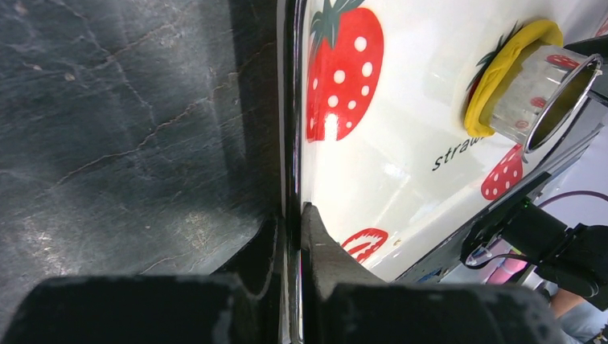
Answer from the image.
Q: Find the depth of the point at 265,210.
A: 5.8in
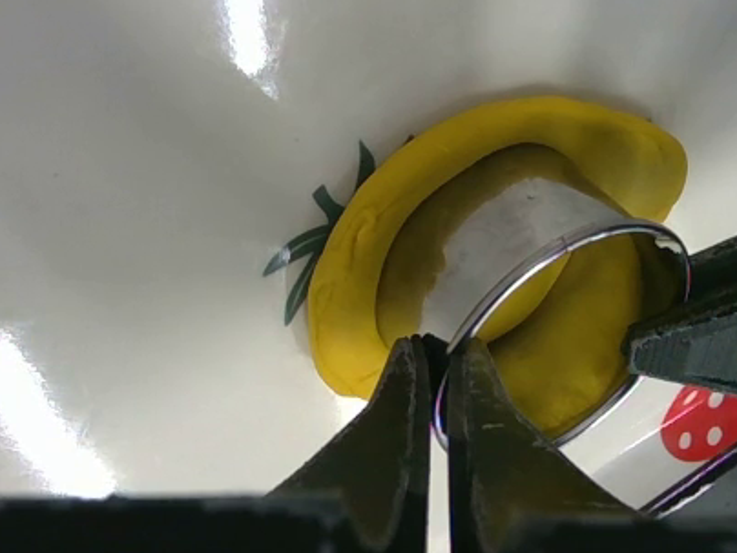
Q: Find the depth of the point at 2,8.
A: 4.0in
